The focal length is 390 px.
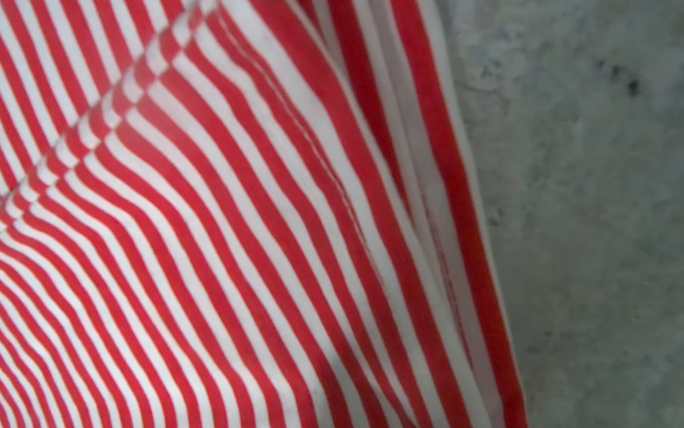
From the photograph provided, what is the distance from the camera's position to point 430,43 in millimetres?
76

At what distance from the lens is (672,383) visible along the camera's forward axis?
77mm

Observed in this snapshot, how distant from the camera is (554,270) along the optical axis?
0.259ft

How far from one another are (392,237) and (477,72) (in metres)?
0.03

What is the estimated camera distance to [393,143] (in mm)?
80

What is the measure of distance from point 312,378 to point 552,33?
0.09 m

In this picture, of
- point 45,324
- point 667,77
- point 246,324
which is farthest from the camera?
point 45,324

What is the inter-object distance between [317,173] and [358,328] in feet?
0.12

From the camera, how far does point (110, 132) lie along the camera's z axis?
100 millimetres

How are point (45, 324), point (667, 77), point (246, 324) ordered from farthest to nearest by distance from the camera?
point (45, 324) > point (246, 324) > point (667, 77)

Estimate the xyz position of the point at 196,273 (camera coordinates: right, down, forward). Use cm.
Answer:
(-4.0, 1.5, 10.6)

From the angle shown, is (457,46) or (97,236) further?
(97,236)

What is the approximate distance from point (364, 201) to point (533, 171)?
3.4 centimetres

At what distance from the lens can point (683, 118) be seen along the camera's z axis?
6.7cm

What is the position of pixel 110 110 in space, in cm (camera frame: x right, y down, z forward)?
(-5.7, -2.4, 9.8)

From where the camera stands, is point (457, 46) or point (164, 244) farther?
point (164, 244)

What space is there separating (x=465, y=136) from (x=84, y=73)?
94 millimetres

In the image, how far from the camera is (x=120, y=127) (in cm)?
9.9

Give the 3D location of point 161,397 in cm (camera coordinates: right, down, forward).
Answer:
(-6.0, 5.7, 12.7)

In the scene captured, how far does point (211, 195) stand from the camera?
97 mm

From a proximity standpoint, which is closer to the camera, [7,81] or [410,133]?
[410,133]

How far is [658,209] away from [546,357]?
0.04 meters

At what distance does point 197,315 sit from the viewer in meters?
0.11
